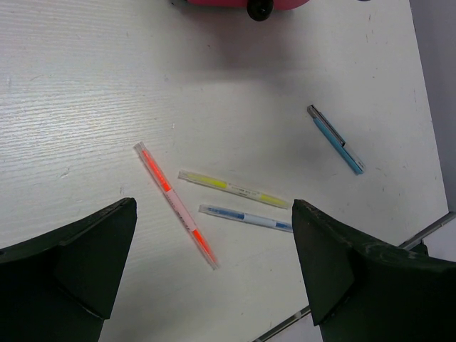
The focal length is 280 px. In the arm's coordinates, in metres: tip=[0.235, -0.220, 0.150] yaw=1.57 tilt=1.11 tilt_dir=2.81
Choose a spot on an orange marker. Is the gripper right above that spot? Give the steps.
Orange marker: at (172, 196)
Going straight down, the gripper lands at: (138, 207)
Error right in the image ~ 0.031 m
Error up in the image ~ 0.011 m
Image right, in the arm's axes = (cos(yaw), sin(yaw)) = (cos(1.57), sin(1.57)) = (0.001, 1.000)
Image up, in the arm's axes = (-sin(yaw), cos(yaw)) = (-1.000, 0.001)
Move = error right * image right + error up * image up = 0.031 * (0.001, 1.000) + 0.011 * (-1.000, 0.001) = (-0.011, 0.031) m
New position = tip + move = (0.235, -0.220) + (-0.011, 0.031) = (0.224, -0.189) m
Distance to move = sqrt((-0.011)**2 + 0.031**2) = 0.033 m
Lined up (within 0.02 m)? 0.033 >= 0.02, so no
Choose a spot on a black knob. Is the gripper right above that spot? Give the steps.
Black knob: at (261, 12)
Going straight down, the gripper lands at: (138, 207)
Error right in the image ~ 0.114 m
Error up in the image ~ 0.217 m
Image right, in the arm's axes = (cos(yaw), sin(yaw)) = (cos(1.57), sin(1.57)) = (0.001, 1.000)
Image up, in the arm's axes = (-sin(yaw), cos(yaw)) = (-1.000, 0.001)
Move = error right * image right + error up * image up = 0.114 * (0.001, 1.000) + 0.217 * (-1.000, 0.001) = (-0.217, 0.114) m
New position = tip + move = (0.235, -0.220) + (-0.217, 0.114) = (0.018, -0.106) m
Distance to move = sqrt((-0.217)**2 + 0.114**2) = 0.245 m
Lined up (within 0.02 m)? 0.245 >= 0.02, so no
